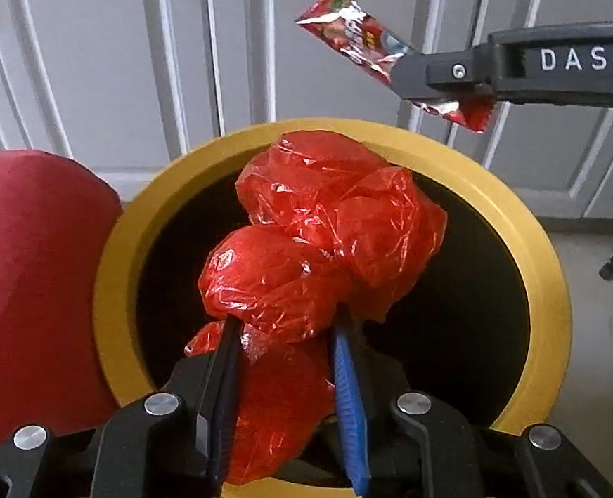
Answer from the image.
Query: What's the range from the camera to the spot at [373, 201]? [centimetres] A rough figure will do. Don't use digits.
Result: thirteen centimetres
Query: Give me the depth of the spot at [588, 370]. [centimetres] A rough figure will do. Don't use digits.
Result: seventy-four centimetres
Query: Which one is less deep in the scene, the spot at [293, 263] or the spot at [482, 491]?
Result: the spot at [482, 491]
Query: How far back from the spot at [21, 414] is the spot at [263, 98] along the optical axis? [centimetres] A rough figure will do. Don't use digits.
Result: fifty-three centimetres
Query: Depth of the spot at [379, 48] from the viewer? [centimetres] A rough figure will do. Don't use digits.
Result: eighteen centimetres
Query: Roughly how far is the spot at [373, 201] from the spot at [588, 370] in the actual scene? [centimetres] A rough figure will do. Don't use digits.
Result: eighty-eight centimetres
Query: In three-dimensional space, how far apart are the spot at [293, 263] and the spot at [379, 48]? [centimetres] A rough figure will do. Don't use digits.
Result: twelve centimetres
